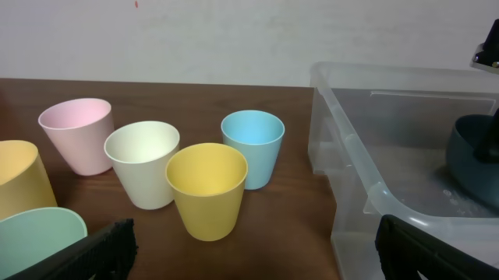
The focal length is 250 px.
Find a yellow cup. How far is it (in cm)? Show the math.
Location: (207, 168)
Edge pixels: (197, 145), (229, 233)
Apparent size = √((229 − 197)² + (233 − 145)²) = 94 px
True size ≈ 10.0 cm
Depth = focal length × true size ÷ apparent size = 250 × 10.0 ÷ 94 = 26.6 cm
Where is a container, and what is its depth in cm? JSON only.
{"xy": [387, 109], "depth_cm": 37.6}
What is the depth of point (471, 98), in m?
0.37
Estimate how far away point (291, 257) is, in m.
0.26
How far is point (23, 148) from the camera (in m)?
0.26
